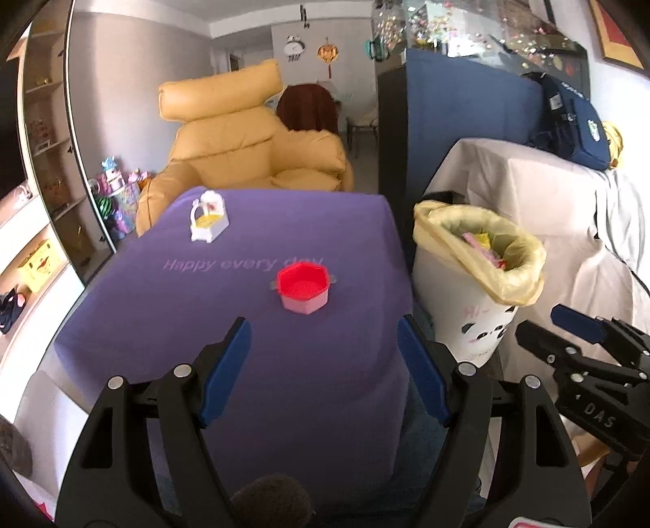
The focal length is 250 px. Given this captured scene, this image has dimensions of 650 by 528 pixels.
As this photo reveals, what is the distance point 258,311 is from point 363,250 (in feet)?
0.654

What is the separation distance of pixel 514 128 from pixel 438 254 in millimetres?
686

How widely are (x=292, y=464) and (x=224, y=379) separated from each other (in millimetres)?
163

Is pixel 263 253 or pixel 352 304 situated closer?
pixel 352 304

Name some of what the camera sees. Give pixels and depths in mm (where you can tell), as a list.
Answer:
- white toy basket (209, 219): 465 mm
- yellow armchair (243, 142): 1029 mm
- purple-covered table (271, 345): 273 mm
- yellow liner (479, 260): 285 mm
- red-and-pink toy pot (304, 289)

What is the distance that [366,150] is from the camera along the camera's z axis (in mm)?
3067

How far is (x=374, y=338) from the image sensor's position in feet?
0.905

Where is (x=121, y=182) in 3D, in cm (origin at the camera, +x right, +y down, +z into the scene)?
(-183.0, -70.6, 164.7)

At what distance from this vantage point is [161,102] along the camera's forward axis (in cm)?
84.3

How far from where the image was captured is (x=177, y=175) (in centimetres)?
72.8

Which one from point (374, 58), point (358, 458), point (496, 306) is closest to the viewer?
point (358, 458)

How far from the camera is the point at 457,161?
623 millimetres

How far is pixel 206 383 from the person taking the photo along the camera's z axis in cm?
6.7

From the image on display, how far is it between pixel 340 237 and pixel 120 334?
40.5 cm

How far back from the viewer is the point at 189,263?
0.401 m

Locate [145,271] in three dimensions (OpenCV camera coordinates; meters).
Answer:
(-0.333, 0.022, 0.384)

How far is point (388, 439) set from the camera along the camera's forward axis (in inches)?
6.99

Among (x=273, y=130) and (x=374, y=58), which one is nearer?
(x=374, y=58)
